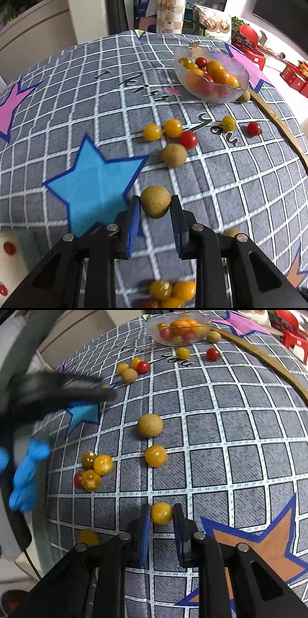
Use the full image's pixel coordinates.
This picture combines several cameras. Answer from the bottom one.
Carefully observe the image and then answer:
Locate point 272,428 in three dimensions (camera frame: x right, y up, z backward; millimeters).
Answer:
(132, 42, -121)

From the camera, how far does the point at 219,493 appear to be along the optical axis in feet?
0.408

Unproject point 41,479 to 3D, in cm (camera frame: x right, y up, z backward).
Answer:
(-20.6, -2.4, -20.6)

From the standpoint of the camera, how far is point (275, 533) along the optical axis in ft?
0.304

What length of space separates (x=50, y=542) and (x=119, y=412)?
0.240 metres

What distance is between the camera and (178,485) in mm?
139

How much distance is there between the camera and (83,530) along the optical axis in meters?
0.157

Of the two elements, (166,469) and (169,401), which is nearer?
(166,469)

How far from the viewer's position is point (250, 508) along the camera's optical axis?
11.0 centimetres

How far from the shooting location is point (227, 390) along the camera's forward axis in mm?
150

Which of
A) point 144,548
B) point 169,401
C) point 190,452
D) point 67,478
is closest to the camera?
point 144,548

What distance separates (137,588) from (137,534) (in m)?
0.099

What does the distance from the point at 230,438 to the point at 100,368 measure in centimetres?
29.6

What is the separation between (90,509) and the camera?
164mm

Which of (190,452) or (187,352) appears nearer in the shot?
(190,452)

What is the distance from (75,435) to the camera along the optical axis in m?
0.211

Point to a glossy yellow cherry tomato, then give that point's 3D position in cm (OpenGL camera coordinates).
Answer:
(161,513), at (0.6, -3.9, -11.1)

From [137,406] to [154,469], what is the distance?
0.091 meters
